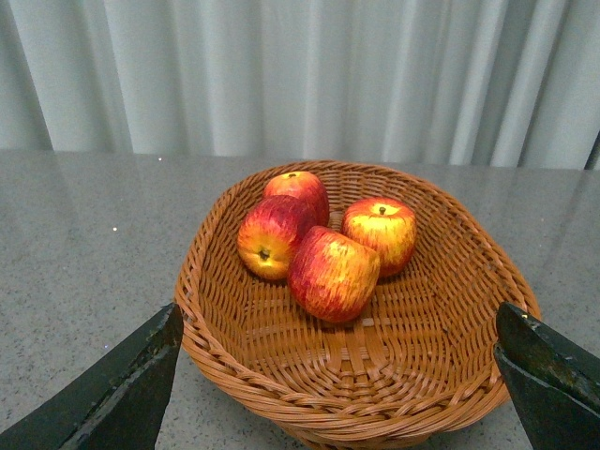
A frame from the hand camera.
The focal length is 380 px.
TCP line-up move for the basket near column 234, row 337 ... 5.4cm left, then 12.7cm down.
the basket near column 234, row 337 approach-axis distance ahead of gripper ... 11.3cm.
